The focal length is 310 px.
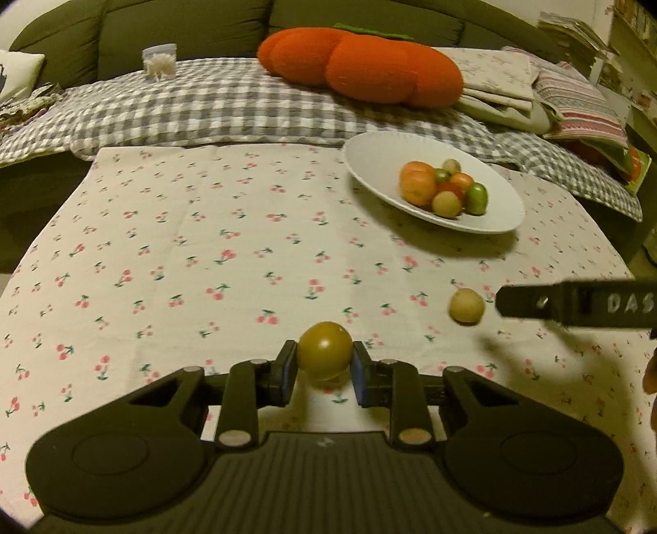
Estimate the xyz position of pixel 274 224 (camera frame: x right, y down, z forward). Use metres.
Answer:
(-0.045, -0.046, 0.270)

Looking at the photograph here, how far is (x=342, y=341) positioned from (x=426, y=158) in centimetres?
31.5

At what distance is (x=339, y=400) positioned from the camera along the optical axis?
0.167 metres

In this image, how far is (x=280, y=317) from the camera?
0.203 metres

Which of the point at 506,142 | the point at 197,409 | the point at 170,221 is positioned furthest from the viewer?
the point at 506,142

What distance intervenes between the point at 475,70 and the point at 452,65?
0.251m

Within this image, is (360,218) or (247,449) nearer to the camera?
(247,449)

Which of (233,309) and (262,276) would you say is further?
(262,276)

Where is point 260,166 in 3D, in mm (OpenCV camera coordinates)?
(-75, -130, 340)

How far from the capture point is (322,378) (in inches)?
5.61

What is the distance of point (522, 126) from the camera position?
20.34 inches

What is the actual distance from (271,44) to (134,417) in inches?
21.42

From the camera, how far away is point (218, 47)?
65.3 cm

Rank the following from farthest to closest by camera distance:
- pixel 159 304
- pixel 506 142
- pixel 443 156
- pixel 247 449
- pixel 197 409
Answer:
pixel 506 142 → pixel 443 156 → pixel 159 304 → pixel 197 409 → pixel 247 449

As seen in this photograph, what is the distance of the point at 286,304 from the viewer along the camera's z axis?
8.34 inches

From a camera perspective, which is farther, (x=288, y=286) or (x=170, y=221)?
(x=170, y=221)

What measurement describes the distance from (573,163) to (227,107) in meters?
0.694

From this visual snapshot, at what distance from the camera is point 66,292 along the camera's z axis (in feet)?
0.612

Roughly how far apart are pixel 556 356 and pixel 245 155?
1.316 ft

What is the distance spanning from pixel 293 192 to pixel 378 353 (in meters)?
0.190

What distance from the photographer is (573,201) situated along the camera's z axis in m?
0.397

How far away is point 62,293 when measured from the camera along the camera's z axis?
185mm

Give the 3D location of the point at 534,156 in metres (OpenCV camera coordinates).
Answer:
(0.403, -0.230, 0.456)
